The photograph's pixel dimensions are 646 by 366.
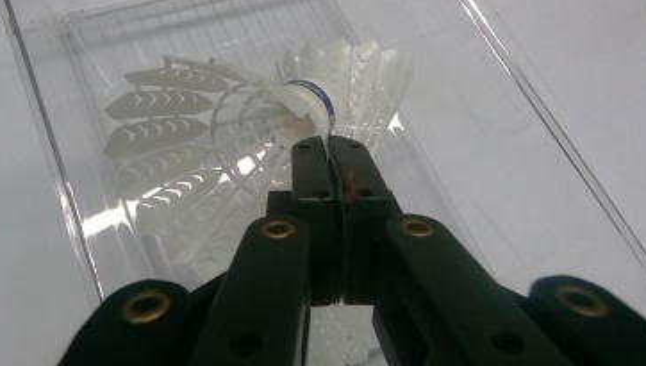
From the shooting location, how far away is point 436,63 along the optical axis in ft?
0.804

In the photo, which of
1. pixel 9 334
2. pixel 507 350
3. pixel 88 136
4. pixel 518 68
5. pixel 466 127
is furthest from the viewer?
pixel 518 68

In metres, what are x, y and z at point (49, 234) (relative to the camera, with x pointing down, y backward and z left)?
(0.023, -0.167, 0.123)

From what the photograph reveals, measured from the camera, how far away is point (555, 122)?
0.248 m

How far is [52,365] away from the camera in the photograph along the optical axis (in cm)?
15.1

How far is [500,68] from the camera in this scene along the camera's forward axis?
0.254 m

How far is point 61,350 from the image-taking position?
0.502ft

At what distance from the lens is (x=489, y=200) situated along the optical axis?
0.218 metres

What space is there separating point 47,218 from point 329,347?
141mm

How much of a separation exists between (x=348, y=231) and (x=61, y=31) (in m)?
0.207

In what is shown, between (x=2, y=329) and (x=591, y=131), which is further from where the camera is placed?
(x=591, y=131)

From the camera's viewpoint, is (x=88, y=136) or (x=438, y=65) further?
(x=438, y=65)

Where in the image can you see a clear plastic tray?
(34, 115)

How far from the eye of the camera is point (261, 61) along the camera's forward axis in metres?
0.220

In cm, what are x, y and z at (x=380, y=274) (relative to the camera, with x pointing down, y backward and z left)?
(1.9, -8.1, -1.2)

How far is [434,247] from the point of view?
73 mm

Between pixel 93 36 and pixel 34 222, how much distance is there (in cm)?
10.4

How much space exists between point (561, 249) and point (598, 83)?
4.96 inches
